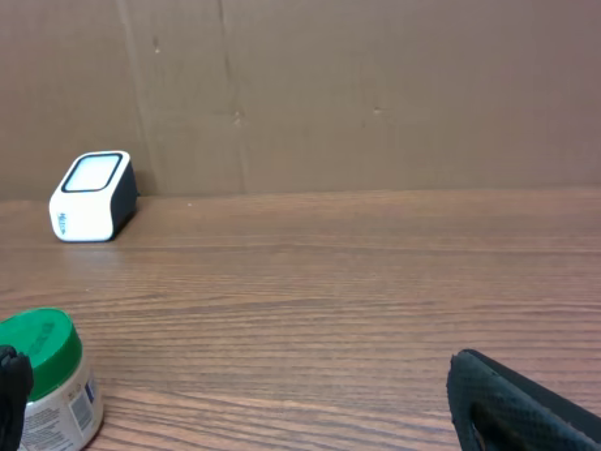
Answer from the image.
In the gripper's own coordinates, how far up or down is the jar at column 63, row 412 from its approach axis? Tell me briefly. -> It's 15.1 cm down.
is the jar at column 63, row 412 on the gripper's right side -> no
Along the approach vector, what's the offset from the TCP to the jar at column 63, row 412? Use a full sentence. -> Moving straight along its axis, the tool tip reaches the level of the jar at column 63, row 412 after 11.5 cm.
